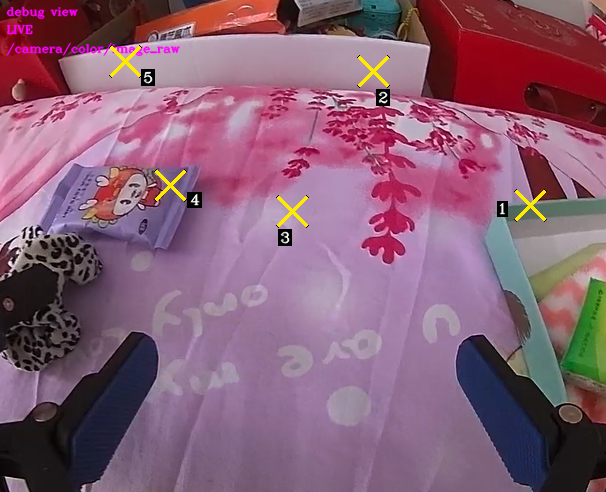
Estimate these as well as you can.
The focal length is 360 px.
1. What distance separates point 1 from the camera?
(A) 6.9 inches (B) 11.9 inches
A
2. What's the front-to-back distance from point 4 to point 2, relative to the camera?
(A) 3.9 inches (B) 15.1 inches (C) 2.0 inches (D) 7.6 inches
A
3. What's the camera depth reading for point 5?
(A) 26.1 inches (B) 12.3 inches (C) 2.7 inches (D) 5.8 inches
B
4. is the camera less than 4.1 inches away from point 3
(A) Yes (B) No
B
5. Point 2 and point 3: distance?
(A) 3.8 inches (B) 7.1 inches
B
